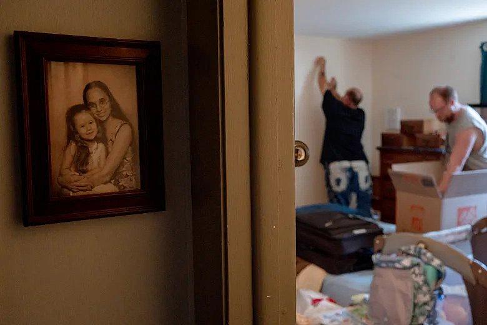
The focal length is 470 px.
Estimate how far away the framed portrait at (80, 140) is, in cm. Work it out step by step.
Opposite edges: (89, 37), (89, 219)
Real size ≈ 27.2 cm
Apparent size = 219 - 37 = 182 px
Distance = focal length · real size / apparent size = 470 · 27.2 / 182 = 70.2 cm
